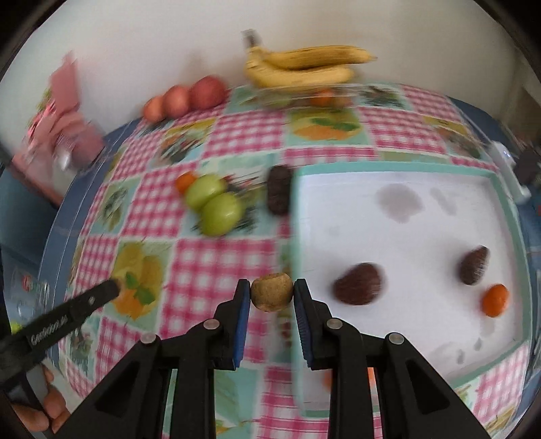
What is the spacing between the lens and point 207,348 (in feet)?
0.215

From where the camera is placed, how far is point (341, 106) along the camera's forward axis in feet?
0.889

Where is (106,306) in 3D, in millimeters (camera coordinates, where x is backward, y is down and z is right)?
(-216, 108, -234)

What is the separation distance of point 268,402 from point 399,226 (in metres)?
0.213

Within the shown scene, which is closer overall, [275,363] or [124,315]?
[275,363]

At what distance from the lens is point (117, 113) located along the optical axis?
440 millimetres

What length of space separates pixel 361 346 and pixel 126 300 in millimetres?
272

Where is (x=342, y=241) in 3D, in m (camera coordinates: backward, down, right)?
(-0.191, 0.009, 0.070)

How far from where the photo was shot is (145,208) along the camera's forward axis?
0.274 m

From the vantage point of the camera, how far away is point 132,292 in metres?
0.217

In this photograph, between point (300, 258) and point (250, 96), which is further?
point (250, 96)

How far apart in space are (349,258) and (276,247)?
7.3cm

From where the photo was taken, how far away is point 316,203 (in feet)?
0.701

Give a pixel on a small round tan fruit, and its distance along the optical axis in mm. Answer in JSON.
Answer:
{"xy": [271, 291], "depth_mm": 115}

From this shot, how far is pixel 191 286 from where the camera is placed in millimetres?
206

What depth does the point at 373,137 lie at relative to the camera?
0.235 meters

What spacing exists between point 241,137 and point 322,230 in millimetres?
187

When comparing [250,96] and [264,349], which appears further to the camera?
[250,96]
